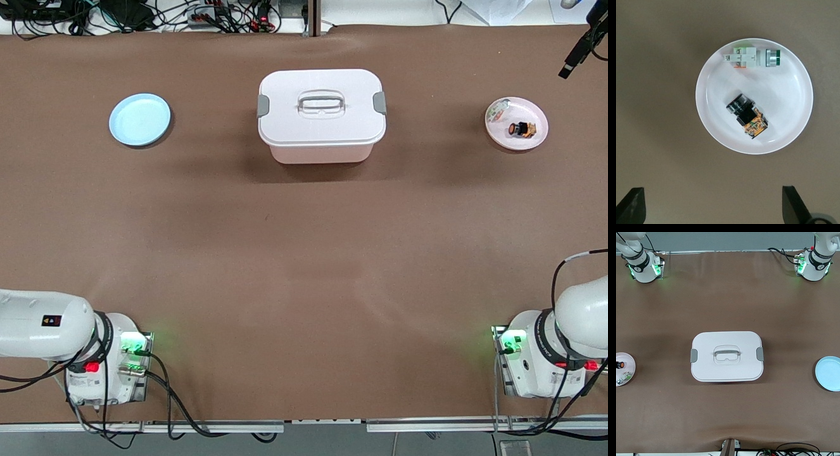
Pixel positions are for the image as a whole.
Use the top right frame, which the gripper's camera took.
Laterally, the green-capped switch at <751, 56> lies away from the gripper tips by 1.8 in right.
Laterally, the orange switch at <748, 117> lies away from the gripper tips by 1.7 in right.
The along-axis distance from the fingertips to the green-capped switch at <751, 56> works out to 7.2 in.
To be aimed dead at the green-capped switch at <751, 56>, I should move in my camera view up.
The along-axis distance from the fingertips to the orange switch at <748, 117> works out to 8.0 in.
